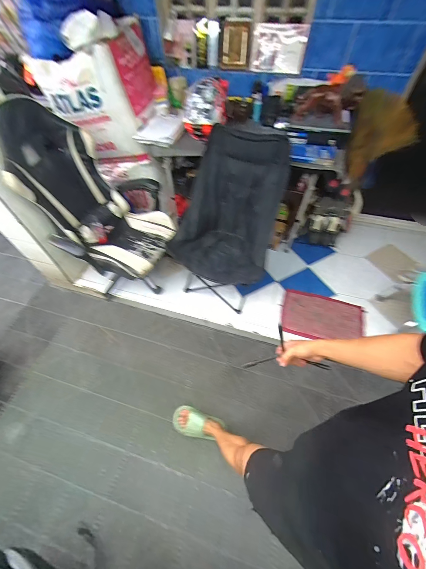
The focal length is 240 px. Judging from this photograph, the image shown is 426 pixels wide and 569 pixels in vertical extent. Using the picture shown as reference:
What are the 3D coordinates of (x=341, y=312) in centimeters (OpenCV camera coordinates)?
(86.3, 18.7, 159.5)

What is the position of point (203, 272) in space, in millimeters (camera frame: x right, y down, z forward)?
(-56, -71, 1442)

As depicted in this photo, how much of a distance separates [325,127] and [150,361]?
1767mm

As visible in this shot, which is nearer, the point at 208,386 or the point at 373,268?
the point at 208,386

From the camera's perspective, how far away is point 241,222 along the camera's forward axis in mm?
1567

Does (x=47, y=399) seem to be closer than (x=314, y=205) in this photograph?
Yes

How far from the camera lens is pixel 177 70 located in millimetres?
1664

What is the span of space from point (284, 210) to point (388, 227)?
3.819ft

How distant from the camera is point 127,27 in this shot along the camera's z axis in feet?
4.41

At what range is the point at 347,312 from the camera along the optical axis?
62.67 inches

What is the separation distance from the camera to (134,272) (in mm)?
1365

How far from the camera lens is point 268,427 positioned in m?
1.30

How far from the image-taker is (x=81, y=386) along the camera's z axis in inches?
56.25

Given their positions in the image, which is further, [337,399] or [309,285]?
[309,285]

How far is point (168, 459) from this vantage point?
1.23 m

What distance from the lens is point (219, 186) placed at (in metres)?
1.40

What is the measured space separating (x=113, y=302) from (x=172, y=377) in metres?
0.72

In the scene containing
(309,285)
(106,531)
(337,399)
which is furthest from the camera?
(309,285)

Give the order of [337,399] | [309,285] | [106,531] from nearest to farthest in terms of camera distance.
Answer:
1. [106,531]
2. [337,399]
3. [309,285]

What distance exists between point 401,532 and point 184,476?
124.9 cm

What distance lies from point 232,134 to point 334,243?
3.983 feet

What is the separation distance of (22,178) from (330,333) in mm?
1921

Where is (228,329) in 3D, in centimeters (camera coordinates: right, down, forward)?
(10.4, 31.0, 163.8)
